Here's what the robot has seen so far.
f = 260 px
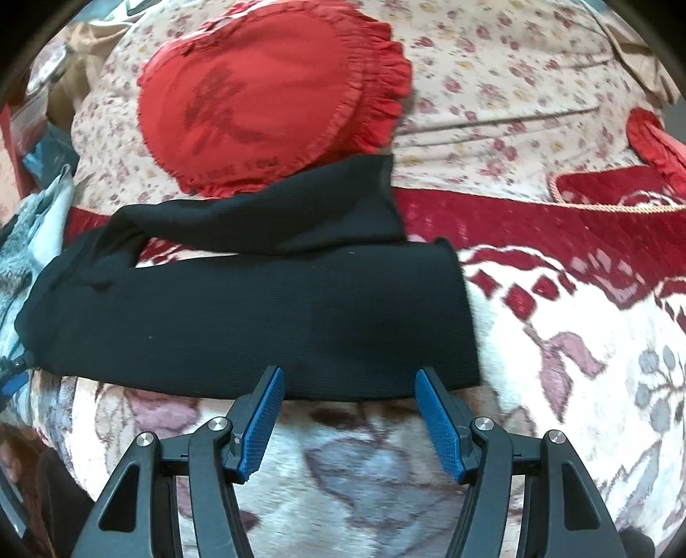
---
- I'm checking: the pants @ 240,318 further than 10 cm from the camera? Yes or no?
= Yes
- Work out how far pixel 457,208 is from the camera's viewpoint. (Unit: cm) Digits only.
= 22.5
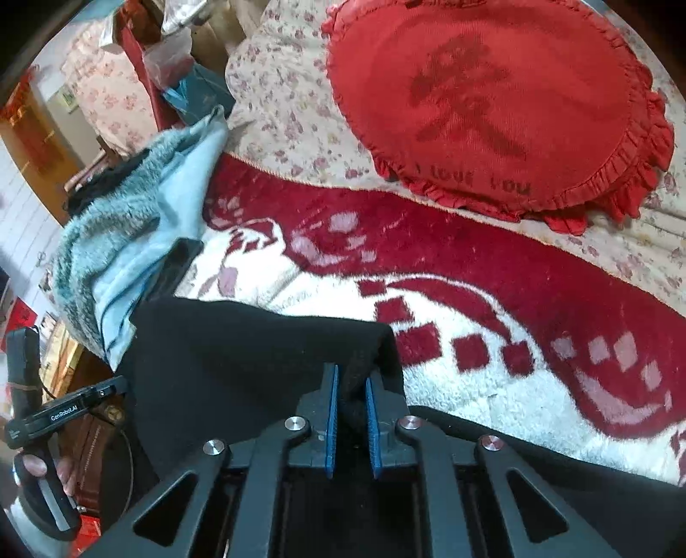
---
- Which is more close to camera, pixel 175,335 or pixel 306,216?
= pixel 175,335
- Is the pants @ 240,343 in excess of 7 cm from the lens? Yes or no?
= Yes
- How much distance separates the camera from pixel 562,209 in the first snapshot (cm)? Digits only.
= 21.5
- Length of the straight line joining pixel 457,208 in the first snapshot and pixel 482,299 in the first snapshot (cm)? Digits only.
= 11.0
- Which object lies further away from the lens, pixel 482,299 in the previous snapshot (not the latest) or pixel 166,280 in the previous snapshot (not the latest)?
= pixel 166,280 in the previous snapshot (not the latest)
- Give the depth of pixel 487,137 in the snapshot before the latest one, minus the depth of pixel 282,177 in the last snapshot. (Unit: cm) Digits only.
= -9.8
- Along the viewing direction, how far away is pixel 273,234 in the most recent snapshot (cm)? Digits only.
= 29.3
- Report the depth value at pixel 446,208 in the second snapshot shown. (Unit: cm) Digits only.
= 27.5
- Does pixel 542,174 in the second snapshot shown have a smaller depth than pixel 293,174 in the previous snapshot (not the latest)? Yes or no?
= Yes
